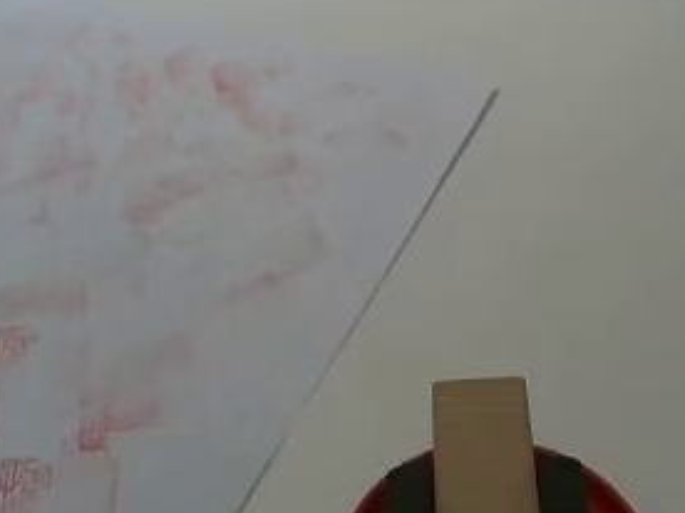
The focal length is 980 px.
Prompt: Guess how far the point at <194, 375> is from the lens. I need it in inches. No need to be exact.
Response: 9 inches from the camera.

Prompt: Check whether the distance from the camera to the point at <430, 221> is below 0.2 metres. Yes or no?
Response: No.

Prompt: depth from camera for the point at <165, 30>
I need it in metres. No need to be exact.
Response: 0.36 metres or so.

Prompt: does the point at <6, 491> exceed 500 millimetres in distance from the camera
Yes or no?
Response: No.

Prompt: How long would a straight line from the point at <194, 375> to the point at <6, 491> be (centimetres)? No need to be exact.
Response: Around 5 centimetres, point to point.

